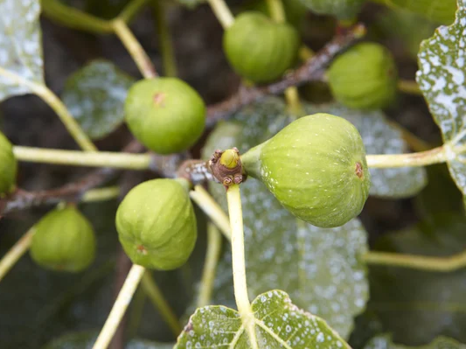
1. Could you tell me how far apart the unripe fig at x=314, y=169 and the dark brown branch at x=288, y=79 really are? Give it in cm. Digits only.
12.1
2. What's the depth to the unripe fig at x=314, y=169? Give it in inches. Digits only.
10.8
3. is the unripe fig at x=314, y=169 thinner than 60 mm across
Yes
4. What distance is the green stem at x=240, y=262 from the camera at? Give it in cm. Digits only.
29.0
